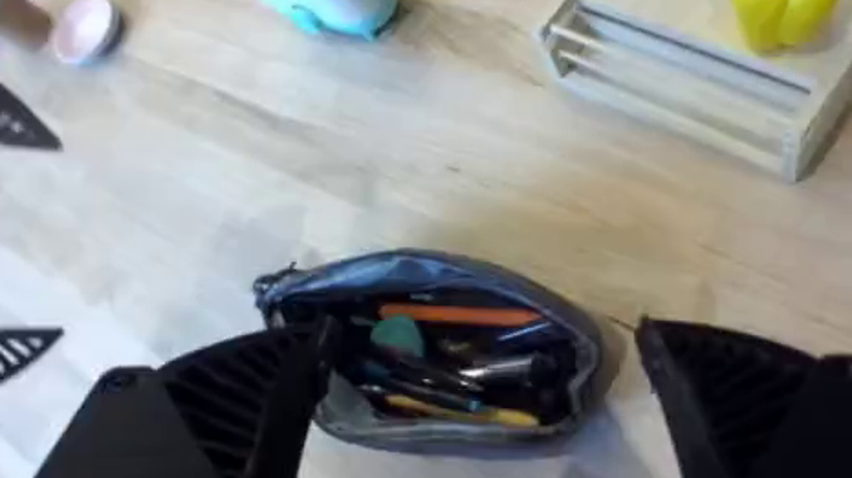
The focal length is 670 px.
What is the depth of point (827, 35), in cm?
37.0
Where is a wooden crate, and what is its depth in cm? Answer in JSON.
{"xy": [645, 48], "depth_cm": 44.1}
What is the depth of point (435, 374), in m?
0.421
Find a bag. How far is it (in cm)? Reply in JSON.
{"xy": [356, 290], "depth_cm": 40.8}
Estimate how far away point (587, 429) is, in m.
0.413
